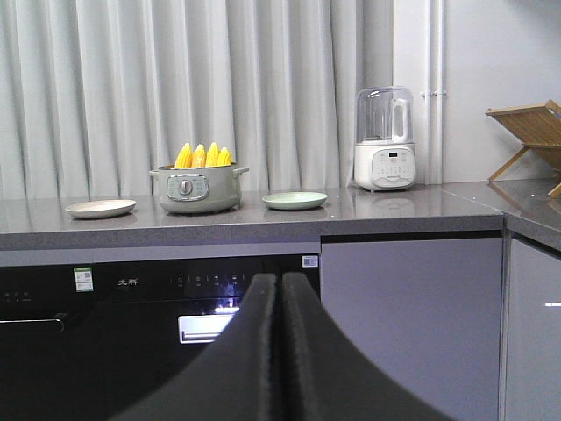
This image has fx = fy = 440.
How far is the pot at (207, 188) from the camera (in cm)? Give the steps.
Real span ~ 23.2 cm
Edge pixels: (158, 190), (239, 187)
Apparent span = sqrt((239 - 158)**2 + (190 - 187)**2) = 81 px
Distance from the camera = focal length * real span / apparent span = 440 * 23.2 / 81 = 126.0 cm
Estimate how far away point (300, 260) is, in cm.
105.1
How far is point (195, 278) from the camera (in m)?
1.074
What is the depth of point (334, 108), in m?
1.691
